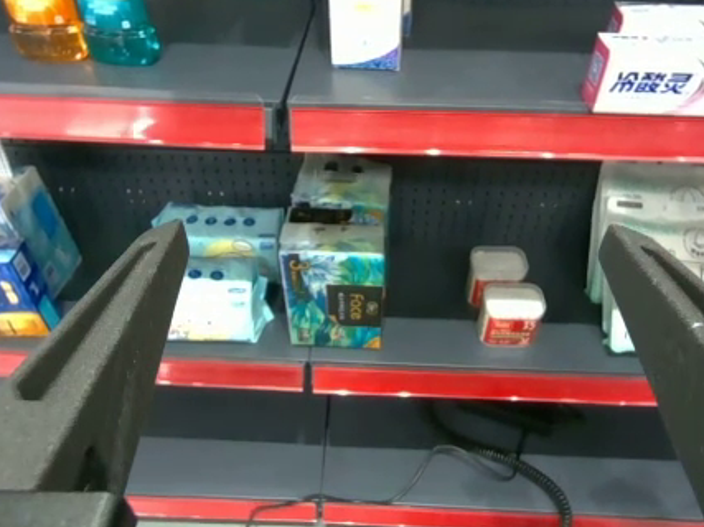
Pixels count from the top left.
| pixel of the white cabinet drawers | Not visible. |
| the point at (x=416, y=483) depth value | 100.2 cm. |
